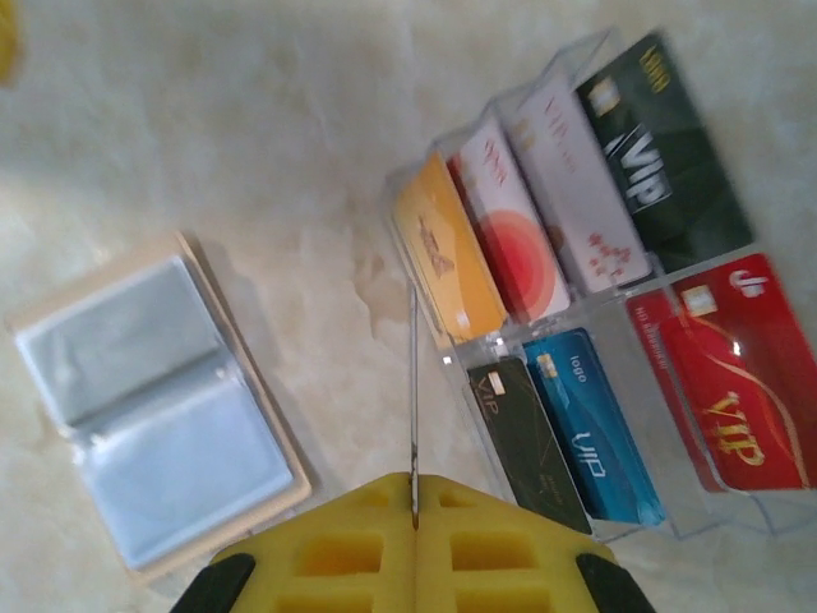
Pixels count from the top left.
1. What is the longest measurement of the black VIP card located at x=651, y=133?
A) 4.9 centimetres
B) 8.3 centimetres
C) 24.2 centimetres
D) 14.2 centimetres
B
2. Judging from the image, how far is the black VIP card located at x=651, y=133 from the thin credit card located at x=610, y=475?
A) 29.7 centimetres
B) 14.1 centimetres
B
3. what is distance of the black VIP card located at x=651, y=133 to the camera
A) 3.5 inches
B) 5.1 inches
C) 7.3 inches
C
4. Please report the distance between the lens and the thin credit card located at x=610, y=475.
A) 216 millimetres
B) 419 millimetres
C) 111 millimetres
A
